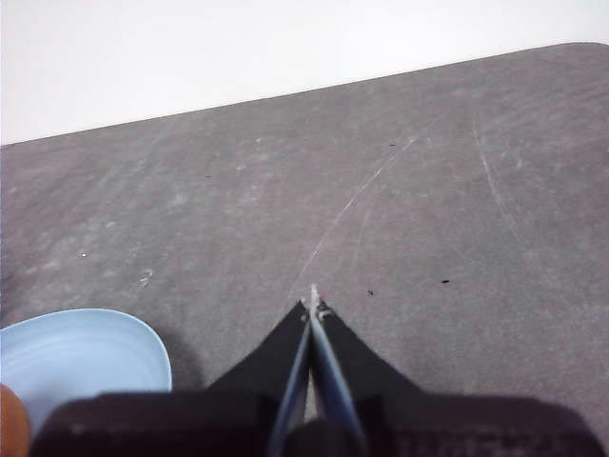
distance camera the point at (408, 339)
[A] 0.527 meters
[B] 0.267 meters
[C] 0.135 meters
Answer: [B] 0.267 meters
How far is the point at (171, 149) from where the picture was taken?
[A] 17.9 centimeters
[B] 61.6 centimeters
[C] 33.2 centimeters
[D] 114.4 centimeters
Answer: [B] 61.6 centimeters
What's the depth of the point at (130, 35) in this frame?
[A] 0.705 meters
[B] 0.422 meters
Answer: [A] 0.705 meters
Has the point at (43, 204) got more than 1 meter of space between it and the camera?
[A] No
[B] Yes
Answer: [A] No
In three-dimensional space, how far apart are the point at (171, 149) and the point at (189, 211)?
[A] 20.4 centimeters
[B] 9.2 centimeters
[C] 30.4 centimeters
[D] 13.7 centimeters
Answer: [A] 20.4 centimeters
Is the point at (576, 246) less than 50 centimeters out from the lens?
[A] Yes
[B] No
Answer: [A] Yes
